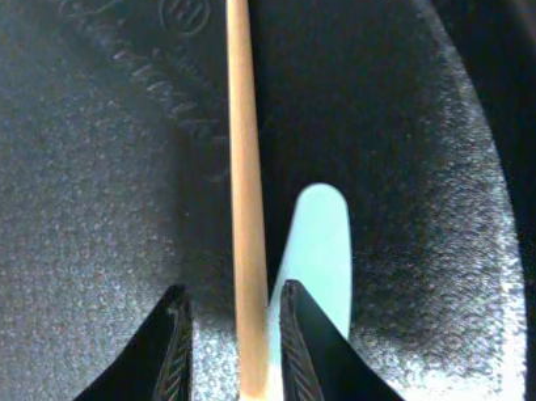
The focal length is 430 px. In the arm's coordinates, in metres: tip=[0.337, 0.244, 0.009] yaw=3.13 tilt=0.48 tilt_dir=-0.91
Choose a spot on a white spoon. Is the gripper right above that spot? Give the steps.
White spoon: pixel (316, 257)
Spot straight below the gripper: (240, 314)
Error right in the picture ≈ 0.016 m
Error up in the picture ≈ 0.012 m
Picture right, in the arm's axes = (cos(yaw), sin(yaw)) = (cos(3.13), sin(3.13)) = (-1.000, 0.012)
Picture up, in the arm's axes = (-sin(yaw), cos(yaw)) = (-0.012, -1.000)
Move = error right × picture right + error up × picture up = 0.016 × (-1.000, 0.012) + 0.012 × (-0.012, -1.000) = (-0.016, -0.012) m
Target = tip + move = (0.337, 0.244) + (-0.016, -0.012) = (0.321, 0.232) m
Distance to move = √((-0.016)² + (-0.012)²) = 0.02000 m
Lined up (within 0.02 m)? 0.02000 ≥ 0.02, so no
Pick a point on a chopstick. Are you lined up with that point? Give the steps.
Chopstick: pixel (243, 151)
Spot straight below the gripper: (240, 314)
Error right in the picture ≈ 0.000 m
Error up in the picture ≈ 0.037 m
Picture right, in the arm's axes = (cos(yaw), sin(yaw)) = (cos(3.13), sin(3.13)) = (-1.000, 0.012)
Picture up, in the arm's axes = (-sin(yaw), cos(yaw)) = (-0.012, -1.000)
Move = error right × picture right + error up × picture up = 0.000 × (-1.000, 0.012) + 0.037 × (-0.012, -1.000) = (0.000, -0.037) m
Target = tip + move = (0.337, 0.244) + (0.000, -0.037) = (0.337, 0.207) m
Distance to move = √(0.000² + (-0.037)²) = 0.037 m
Lined up (within 0.02 m)? 0.037 ≥ 0.02, so no
